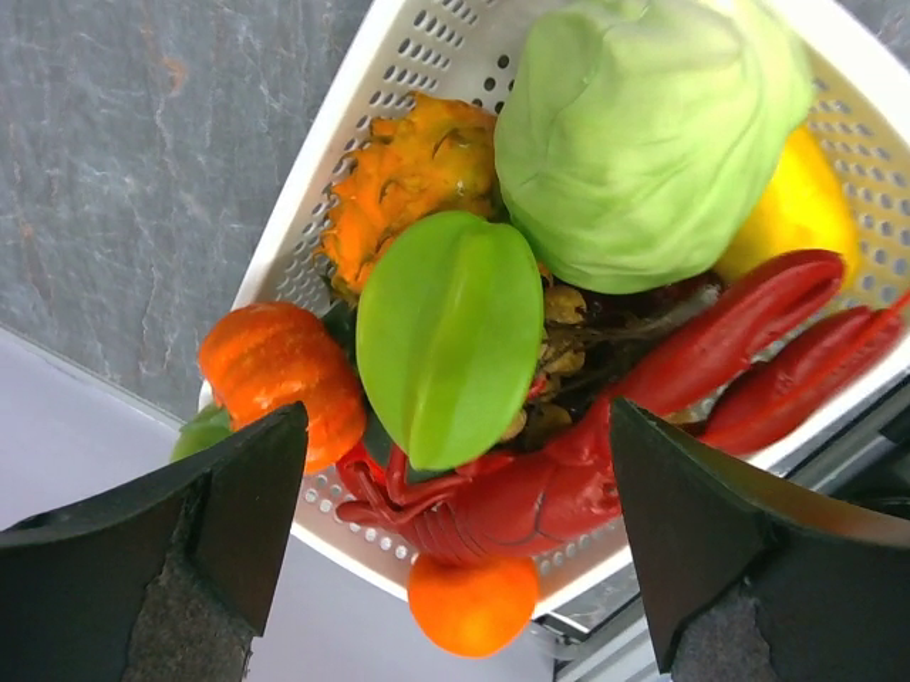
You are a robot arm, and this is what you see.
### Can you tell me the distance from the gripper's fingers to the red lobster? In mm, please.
110

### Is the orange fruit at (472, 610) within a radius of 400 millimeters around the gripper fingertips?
Yep.

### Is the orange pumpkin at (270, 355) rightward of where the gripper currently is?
Nope.

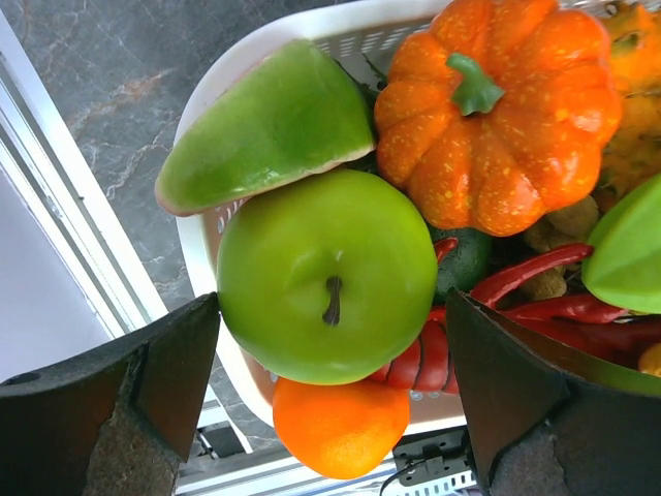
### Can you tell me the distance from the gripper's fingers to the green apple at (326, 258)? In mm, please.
30

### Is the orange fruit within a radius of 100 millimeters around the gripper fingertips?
Yep.

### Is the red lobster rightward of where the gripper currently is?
Yep.

